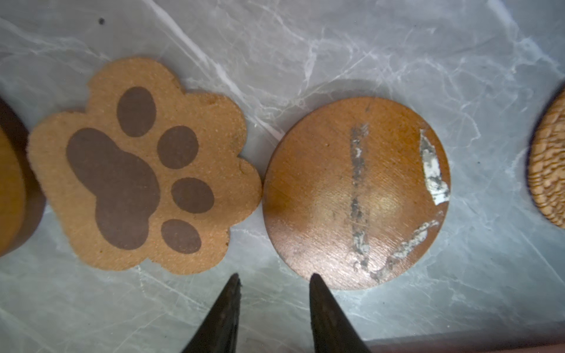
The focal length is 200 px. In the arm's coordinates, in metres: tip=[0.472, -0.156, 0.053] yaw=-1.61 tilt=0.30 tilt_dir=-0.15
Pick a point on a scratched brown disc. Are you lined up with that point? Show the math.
Scratched brown disc: pixel (355, 193)
Where the gripper would land: (271, 245)
Error right in the image ≈ 0.048 m
Error up in the image ≈ 0.037 m
Image right, in the arm's axes = (cos(yaw), sin(yaw)) = (cos(-1.61), sin(-1.61)) = (-0.039, -0.999)
Image up, in the arm's axes = (-sin(yaw), cos(yaw)) = (0.999, -0.039)
Move = error right * image right + error up * image up = 0.048 * (-0.039, -0.999) + 0.037 * (0.999, -0.039) = (0.035, -0.049) m
New position = tip + move = (0.472, -0.156) + (0.035, -0.049) = (0.507, -0.205) m
Distance to move = sqrt(0.035^2 + (-0.049)^2) = 0.060 m
Lined up (within 0.02 m)? 0.060 >= 0.02, so no
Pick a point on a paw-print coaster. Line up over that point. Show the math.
Paw-print coaster: pixel (137, 165)
Where the gripper would land: (271, 245)
Error right in the image ≈ -0.075 m
Error up in the image ≈ 0.051 m
Image right, in the arm's axes = (cos(yaw), sin(yaw)) = (cos(-1.61), sin(-1.61)) = (-0.039, -0.999)
Image up, in the arm's axes = (-sin(yaw), cos(yaw)) = (0.999, -0.039)
Move = error right * image right + error up * image up = -0.075 * (-0.039, -0.999) + 0.051 * (0.999, -0.039) = (0.054, 0.073) m
New position = tip + move = (0.472, -0.156) + (0.054, 0.073) = (0.526, -0.083) m
Distance to move = sqrt(0.054^2 + 0.073^2) = 0.091 m
Lined up before the move (within 0.02 m)? 0.091 >= 0.02, so no
